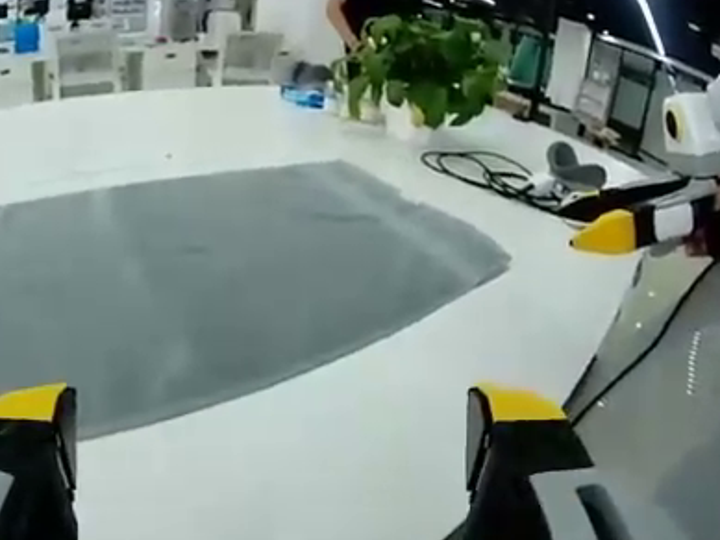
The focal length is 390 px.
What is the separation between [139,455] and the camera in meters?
0.18

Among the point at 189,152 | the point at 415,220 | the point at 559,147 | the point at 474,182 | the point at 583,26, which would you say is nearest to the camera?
the point at 415,220

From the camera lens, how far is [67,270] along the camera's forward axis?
284mm

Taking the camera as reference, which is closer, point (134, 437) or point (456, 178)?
point (134, 437)

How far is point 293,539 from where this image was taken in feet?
0.56

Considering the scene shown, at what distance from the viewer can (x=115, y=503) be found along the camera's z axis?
154 millimetres

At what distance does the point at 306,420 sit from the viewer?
0.783ft

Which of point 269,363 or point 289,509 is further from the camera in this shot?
point 269,363

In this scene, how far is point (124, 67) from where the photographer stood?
2.09 metres

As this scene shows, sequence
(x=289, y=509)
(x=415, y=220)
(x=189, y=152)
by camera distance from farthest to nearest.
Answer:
(x=189, y=152) > (x=415, y=220) > (x=289, y=509)

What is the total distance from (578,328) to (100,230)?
52.3 centimetres

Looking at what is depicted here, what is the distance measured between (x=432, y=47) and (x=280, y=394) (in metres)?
0.70

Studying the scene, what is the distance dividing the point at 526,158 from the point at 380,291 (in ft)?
2.67

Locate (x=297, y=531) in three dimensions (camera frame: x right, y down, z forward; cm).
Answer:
(-2.6, 14.2, 17.6)

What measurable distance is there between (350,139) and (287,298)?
0.53 meters

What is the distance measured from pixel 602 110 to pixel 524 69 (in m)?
4.96

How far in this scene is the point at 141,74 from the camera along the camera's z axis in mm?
2148

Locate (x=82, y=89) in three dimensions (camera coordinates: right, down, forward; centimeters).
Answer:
(-182.3, -117.0, 192.4)

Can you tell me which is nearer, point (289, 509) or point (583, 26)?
point (289, 509)

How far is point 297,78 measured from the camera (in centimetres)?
98.8

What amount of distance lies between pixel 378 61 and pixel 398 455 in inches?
29.49

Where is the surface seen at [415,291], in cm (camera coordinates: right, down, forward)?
(5.4, 2.1, 38.3)

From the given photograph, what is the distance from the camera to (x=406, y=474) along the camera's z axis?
220mm
